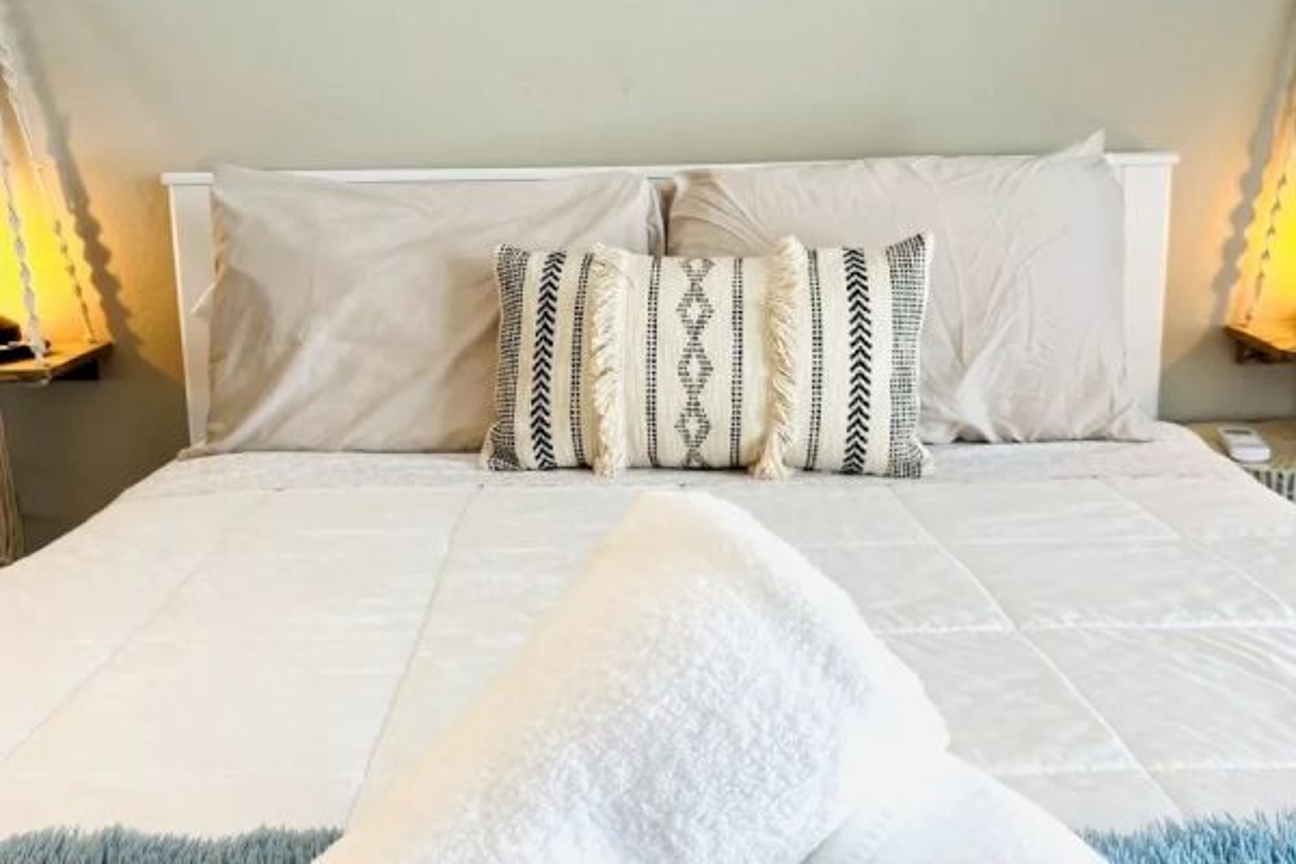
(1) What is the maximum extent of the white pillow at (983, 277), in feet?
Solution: 2.3
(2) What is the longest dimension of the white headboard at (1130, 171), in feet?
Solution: 5.2
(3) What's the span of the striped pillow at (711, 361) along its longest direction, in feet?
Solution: 1.9
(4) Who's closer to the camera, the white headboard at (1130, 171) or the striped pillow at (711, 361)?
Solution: striped pillow
